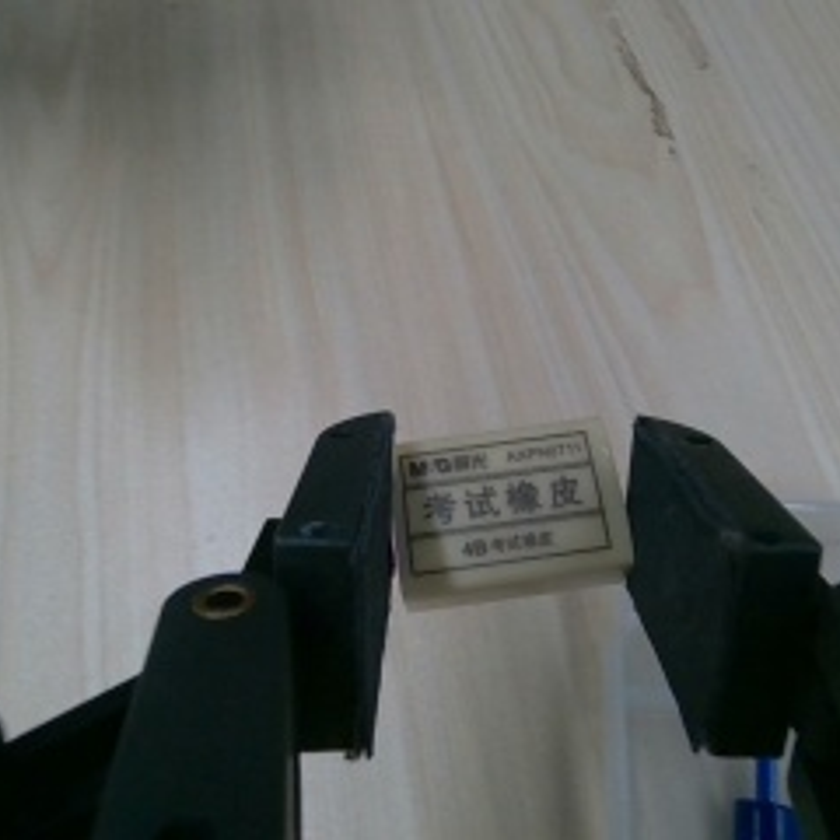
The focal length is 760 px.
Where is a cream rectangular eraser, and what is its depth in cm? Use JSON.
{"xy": [512, 516], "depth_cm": 8.8}
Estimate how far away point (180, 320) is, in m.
0.21
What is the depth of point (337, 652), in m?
0.07
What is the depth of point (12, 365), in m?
0.21
